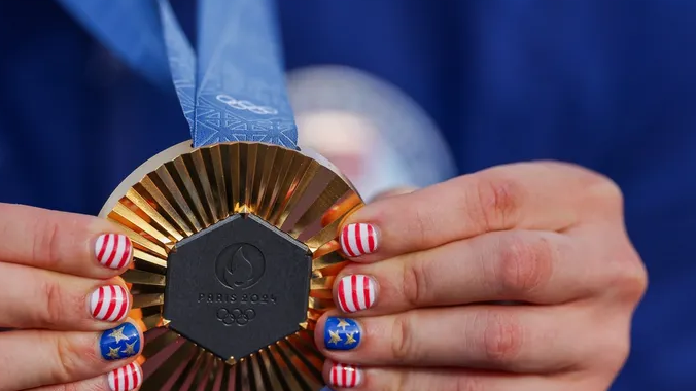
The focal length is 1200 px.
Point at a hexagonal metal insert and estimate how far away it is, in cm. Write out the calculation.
Pixel: (237, 286)
Edge pixels: (163, 312), (310, 261)
Size in pixels = √((310 − 163)² + (312 − 261)²) = 156 px
Real size ≈ 4.8 cm
Distance from the camera = focal length × real size ÷ size in pixels = 1200 × 4.8 ÷ 156 = 36.9 cm
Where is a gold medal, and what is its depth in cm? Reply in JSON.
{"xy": [232, 274], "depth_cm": 36.5}
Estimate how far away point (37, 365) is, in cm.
36.6
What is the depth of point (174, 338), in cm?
37.3
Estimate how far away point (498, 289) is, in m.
0.38
